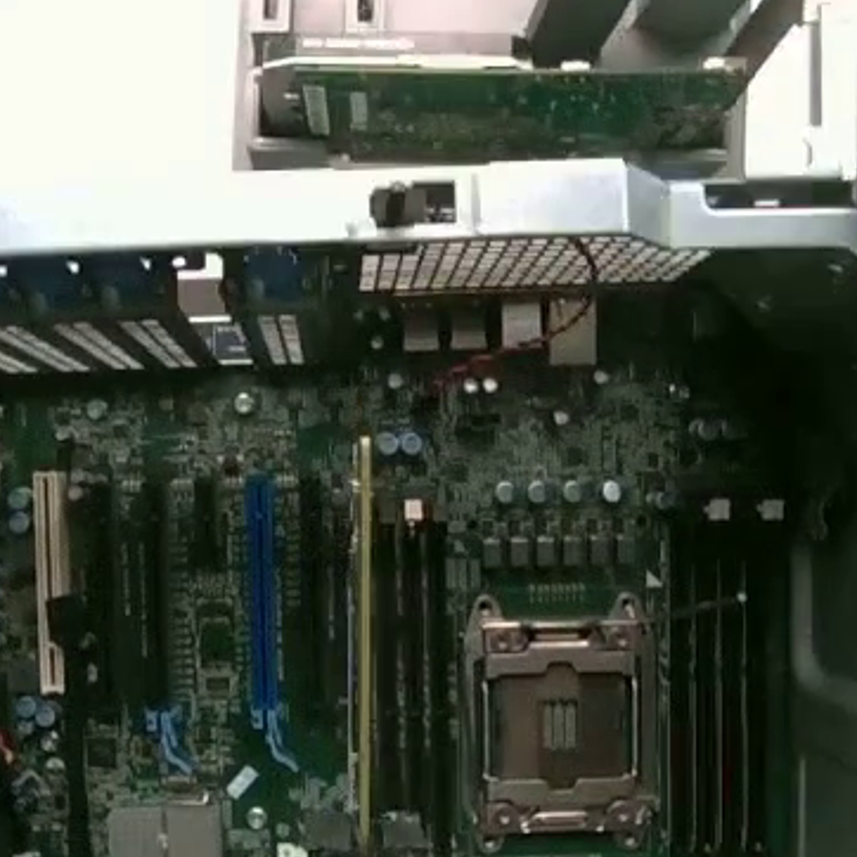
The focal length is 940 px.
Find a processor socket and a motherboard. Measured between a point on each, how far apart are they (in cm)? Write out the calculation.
Processor socket: at (559, 739), depth ≈ 36.6 cm
Motherboard: at (465, 604), depth ≈ 36.7 cm
Offset across the image ≈ 6.5 cm
Depth offset = 36.7 - 36.6 = 0.1 cm
Total distance = √(offset across the image² + depth offset²) = √(6.5² + 0.1²) = 6.5 cm
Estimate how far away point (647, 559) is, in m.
0.365
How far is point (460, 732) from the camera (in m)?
0.367
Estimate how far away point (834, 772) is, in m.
0.338
